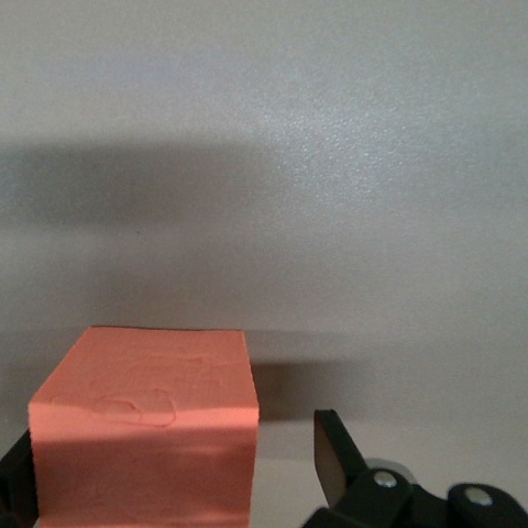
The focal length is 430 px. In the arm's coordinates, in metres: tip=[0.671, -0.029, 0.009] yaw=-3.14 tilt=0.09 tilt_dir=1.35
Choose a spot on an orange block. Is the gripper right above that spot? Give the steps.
Orange block: pixel (143, 418)
Going straight down, the gripper lands at: (190, 420)
Gap right in the image ≈ -0.009 m
Gap up in the image ≈ 0.029 m
Image right, in the arm's axes = (cos(yaw), sin(yaw)) = (cos(-3.14), sin(-3.14)) = (-1.000, -0.002)
Image up, in the arm's axes = (-sin(yaw), cos(yaw)) = (0.002, -1.000)
Move = gap right · image right + gap up · image up = -0.009 · (-1.000, -0.002) + 0.029 · (0.002, -1.000) = (0.009, -0.029) m
Goal = tip + move = (0.671, -0.029) + (0.009, -0.029) = (0.680, -0.058) m
Length of the move = √(0.009² + (-0.029)²) = 0.030 m
Lined up (within 0.02 m)? 0.030 ≥ 0.02, so no
